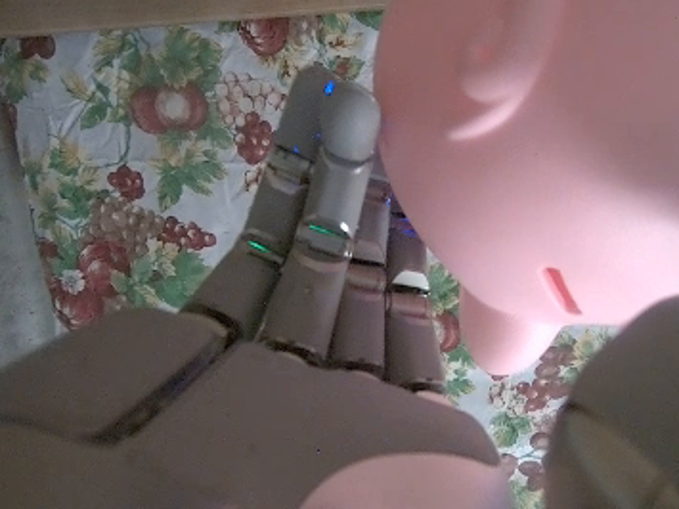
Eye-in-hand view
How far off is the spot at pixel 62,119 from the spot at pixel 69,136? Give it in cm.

around 2.0 cm

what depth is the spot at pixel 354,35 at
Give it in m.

around 0.539 m

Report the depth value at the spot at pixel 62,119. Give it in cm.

around 60.7 cm

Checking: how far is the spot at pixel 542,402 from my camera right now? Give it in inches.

around 21.3 in

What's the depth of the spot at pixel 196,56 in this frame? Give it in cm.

around 57.2 cm

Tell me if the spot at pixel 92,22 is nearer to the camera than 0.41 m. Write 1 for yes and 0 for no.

0

